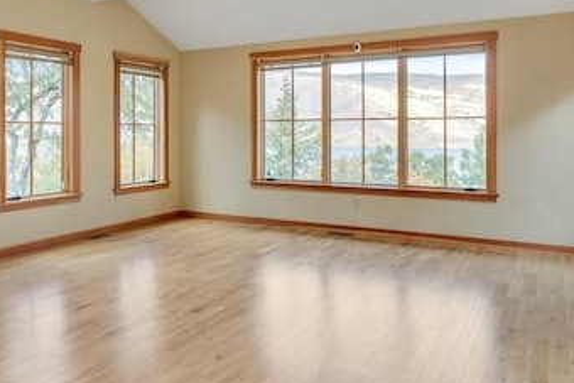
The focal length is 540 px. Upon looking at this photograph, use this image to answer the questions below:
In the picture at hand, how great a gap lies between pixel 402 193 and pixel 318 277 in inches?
81.0

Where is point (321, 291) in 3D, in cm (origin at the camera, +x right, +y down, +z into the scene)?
(25, 77, 445)

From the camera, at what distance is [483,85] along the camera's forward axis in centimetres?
604

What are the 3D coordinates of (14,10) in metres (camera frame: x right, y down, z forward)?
(-2.75, -1.82, 5.05)

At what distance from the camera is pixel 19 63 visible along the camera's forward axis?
17.2 ft

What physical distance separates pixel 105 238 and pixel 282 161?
250 centimetres

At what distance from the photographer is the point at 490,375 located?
3056 millimetres

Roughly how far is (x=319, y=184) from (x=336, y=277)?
2.29 metres

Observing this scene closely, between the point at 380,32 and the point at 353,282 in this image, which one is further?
the point at 380,32

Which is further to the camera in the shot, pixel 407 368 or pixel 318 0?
pixel 318 0

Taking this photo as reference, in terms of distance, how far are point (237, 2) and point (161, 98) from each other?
1.87m

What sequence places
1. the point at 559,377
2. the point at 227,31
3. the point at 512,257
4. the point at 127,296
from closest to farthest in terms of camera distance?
1. the point at 559,377
2. the point at 127,296
3. the point at 512,257
4. the point at 227,31

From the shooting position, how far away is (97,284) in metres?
4.40

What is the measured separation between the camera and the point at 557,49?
18.6ft

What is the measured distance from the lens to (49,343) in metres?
3.21

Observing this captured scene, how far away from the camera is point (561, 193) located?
19.0ft

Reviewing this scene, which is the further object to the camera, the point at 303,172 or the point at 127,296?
the point at 303,172

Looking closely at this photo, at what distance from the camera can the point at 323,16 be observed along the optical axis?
6254 millimetres

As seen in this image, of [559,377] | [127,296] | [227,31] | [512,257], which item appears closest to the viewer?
[559,377]

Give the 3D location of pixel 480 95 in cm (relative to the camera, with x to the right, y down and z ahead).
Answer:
(207, -106, 607)

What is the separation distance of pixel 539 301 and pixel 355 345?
5.64 ft

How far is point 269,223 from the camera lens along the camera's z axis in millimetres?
7291

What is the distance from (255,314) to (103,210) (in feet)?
10.7
